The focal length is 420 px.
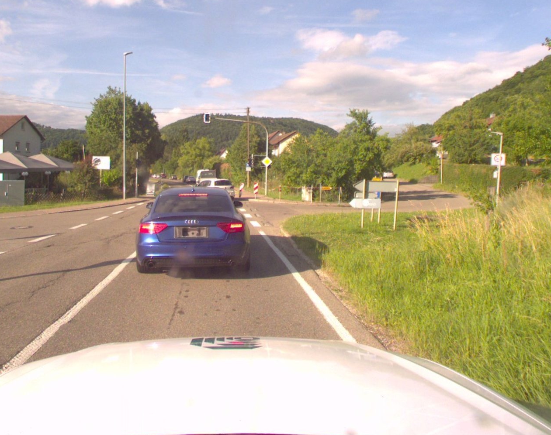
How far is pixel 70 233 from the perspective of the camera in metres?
12.1

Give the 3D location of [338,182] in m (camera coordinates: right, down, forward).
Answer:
(4.07, -2.47, 29.66)

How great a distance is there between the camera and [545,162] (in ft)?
46.4

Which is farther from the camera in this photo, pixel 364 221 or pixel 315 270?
pixel 364 221

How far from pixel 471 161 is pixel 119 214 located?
4164cm

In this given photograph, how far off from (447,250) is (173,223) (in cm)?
440

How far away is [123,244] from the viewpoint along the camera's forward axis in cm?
966

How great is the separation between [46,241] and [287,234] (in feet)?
20.3

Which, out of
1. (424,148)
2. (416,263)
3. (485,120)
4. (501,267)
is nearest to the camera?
(501,267)

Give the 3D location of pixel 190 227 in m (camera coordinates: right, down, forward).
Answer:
(-1.29, 0.15, 6.18)

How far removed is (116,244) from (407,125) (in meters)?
79.9

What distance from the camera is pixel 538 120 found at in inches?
512

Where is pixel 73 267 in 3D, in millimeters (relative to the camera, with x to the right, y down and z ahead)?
(-3564, 874, 7127)

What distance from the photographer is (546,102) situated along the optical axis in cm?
1443

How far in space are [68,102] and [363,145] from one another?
32.1 metres

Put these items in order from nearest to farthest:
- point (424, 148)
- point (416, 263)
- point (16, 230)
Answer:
point (416, 263), point (16, 230), point (424, 148)

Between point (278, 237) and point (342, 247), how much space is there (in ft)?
7.01

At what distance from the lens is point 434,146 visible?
70768 mm

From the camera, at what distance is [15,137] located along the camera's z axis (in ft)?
157

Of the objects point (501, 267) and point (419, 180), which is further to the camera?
point (419, 180)

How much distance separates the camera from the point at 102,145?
5279cm

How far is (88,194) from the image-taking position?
28.7 meters
